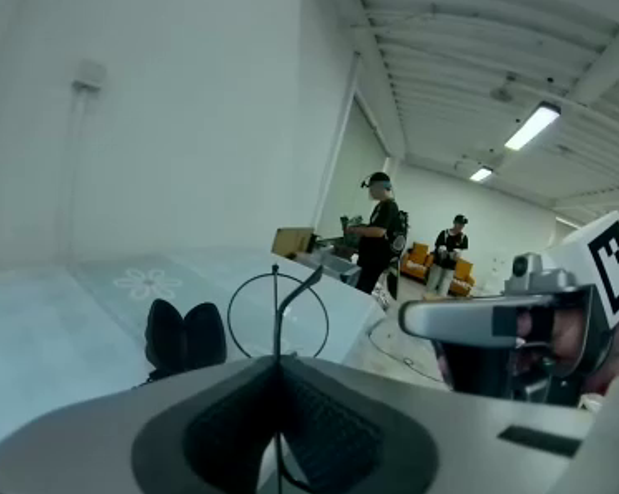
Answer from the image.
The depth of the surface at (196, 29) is 68.5 centimeters.
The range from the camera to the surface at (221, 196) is 113.8 centimeters.
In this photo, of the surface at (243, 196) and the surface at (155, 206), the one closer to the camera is the surface at (155, 206).
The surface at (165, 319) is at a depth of 35.4 centimeters.
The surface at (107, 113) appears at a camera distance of 55.8 centimeters.
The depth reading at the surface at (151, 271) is 55.7 centimeters.
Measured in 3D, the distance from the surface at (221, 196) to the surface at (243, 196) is 16.2 centimeters.
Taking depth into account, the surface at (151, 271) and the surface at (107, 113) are 52.2 centimeters apart.
